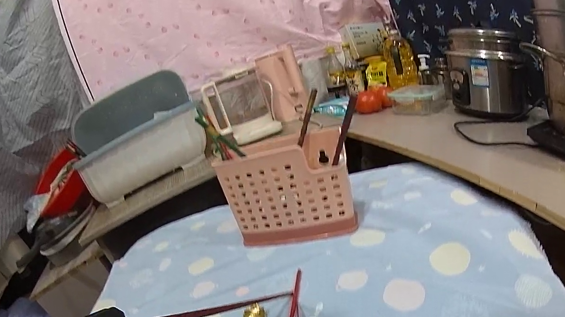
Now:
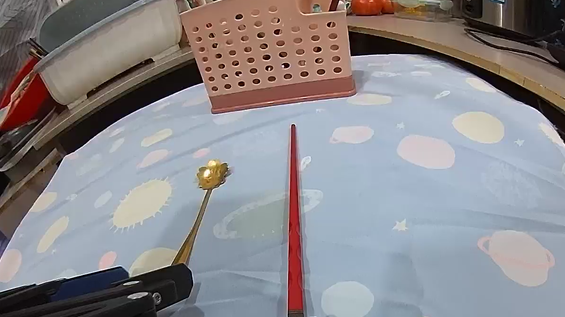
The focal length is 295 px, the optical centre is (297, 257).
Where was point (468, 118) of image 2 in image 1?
[443, 250]
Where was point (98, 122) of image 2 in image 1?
[137, 225]
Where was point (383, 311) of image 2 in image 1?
out of view
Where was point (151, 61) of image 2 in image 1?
[181, 170]
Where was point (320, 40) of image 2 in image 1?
[326, 191]
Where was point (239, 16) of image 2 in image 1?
[261, 172]
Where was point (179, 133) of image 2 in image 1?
[220, 265]
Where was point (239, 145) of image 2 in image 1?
[270, 287]
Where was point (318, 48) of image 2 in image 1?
[325, 197]
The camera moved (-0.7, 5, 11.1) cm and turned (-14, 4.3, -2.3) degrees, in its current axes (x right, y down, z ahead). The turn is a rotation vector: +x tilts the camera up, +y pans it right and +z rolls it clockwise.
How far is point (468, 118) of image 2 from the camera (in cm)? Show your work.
Match in image 1: (443, 250)
Lens distortion: too large to triangulate
Depth ≈ 22.6 cm
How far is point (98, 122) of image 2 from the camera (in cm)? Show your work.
Match in image 1: (137, 225)
Lens distortion: too large to triangulate
Depth ≈ 52.3 cm
